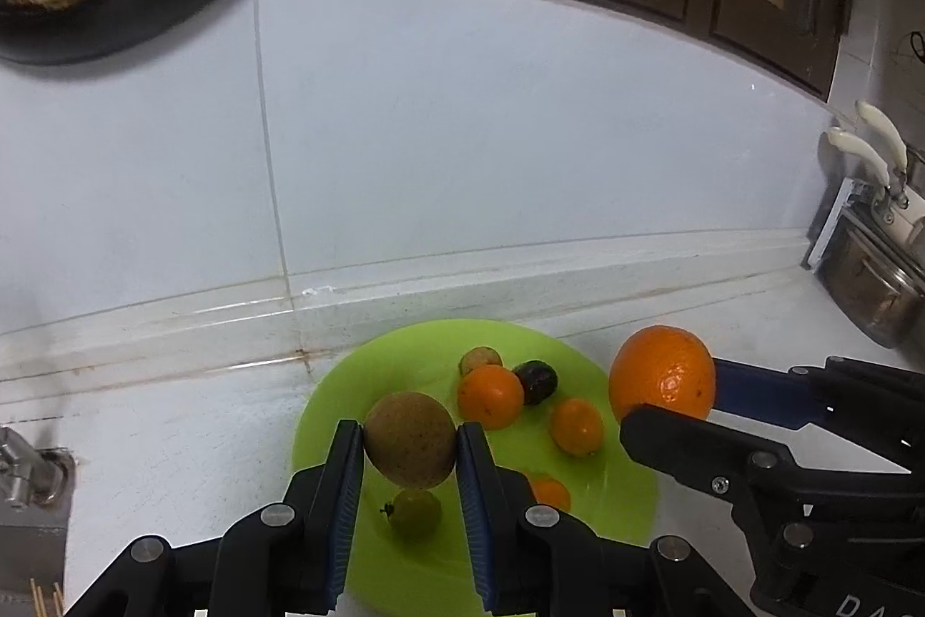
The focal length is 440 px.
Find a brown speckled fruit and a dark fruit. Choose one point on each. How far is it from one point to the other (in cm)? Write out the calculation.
Brown speckled fruit: pixel (407, 429), depth ≈ 10.8 cm
Dark fruit: pixel (539, 377), depth ≈ 27.1 cm
Difference across the image ≈ 8.4 cm
Depth difference = 27.1 − 10.8 = 16.3 cm
Distance = √(difference across the image² + depth difference²) = √(8.4² + 16.3²) = 18.3 cm
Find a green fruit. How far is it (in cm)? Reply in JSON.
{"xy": [415, 510], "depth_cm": 20.6}
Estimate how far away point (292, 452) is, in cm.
23.6
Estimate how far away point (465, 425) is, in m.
0.114
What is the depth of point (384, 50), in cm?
20.6
